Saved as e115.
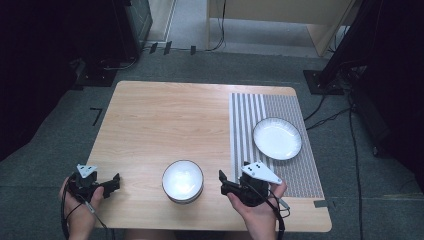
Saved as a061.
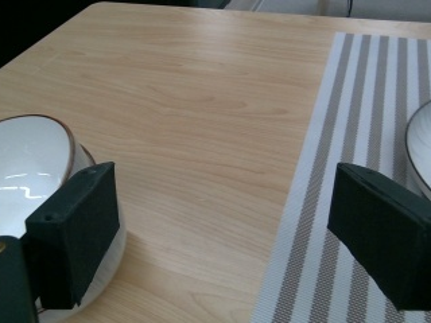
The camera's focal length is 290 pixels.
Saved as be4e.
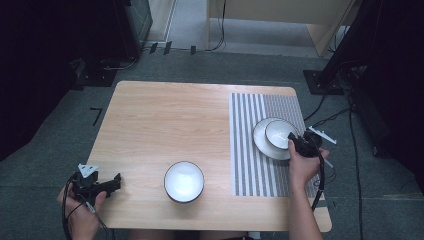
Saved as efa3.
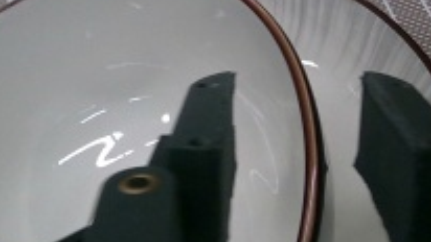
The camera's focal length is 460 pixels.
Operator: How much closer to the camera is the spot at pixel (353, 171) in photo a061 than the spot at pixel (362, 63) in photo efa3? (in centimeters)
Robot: 5.0 cm
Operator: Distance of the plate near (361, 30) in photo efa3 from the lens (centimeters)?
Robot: 13.8 cm
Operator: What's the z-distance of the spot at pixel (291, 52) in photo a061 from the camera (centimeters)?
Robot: 42.0 cm
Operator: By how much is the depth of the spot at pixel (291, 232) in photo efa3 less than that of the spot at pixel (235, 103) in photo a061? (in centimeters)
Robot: 22.7 cm
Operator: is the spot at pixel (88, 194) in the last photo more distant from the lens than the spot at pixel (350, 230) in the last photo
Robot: yep
